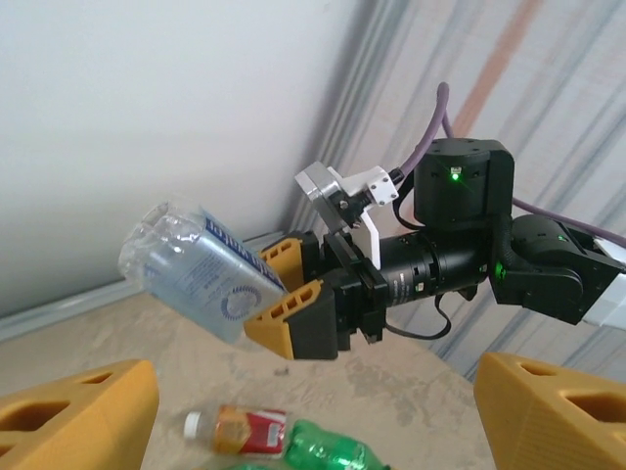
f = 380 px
Seen from the camera, pixel [490, 423] lies at a depth of 3.4 in.
The range from the camera to pixel [400, 22] is 30.8 in.
In camera coordinates, pixel [30, 83] has a depth of 18.4 in.
Of pixel [382, 58] and pixel [173, 373], the one with the larger depth is pixel [382, 58].
The distance between the lens and pixel [166, 62] is 22.7 in.
From the viewpoint of this photo, pixel [524, 381] is 2.9 in away.
The actual distance between pixel [524, 381] and pixel [30, 83] is close to 23.2 in.
